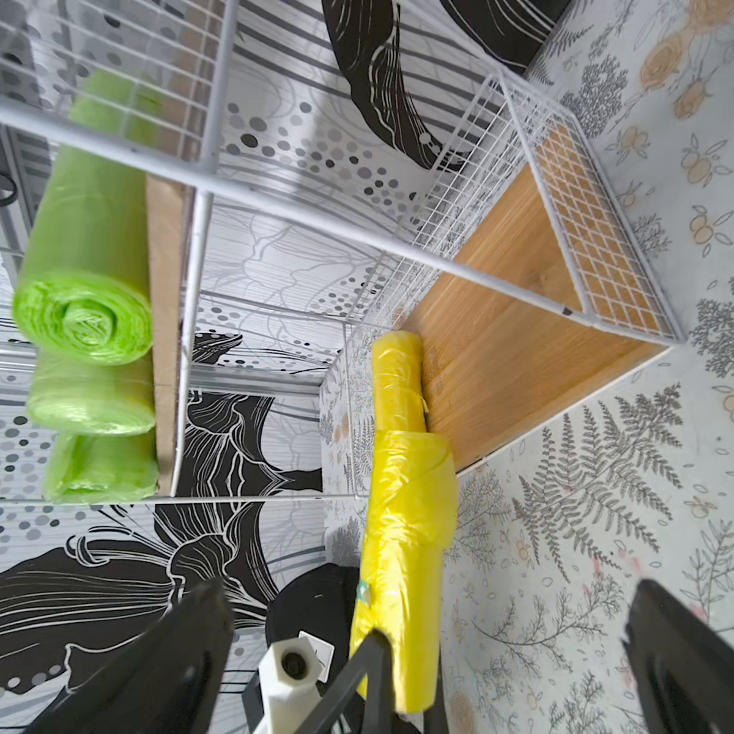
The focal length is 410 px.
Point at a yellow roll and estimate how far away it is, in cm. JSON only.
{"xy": [416, 487], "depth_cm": 23.3}
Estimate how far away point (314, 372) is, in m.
0.836
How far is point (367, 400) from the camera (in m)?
0.603
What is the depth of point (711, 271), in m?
0.225
